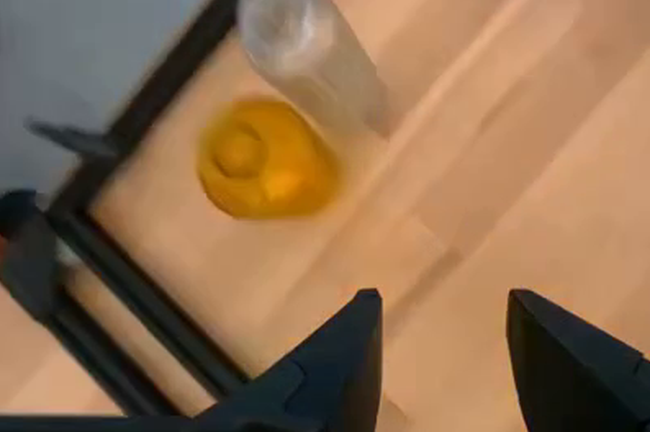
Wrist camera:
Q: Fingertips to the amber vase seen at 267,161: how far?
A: 20.0 cm in a straight line.
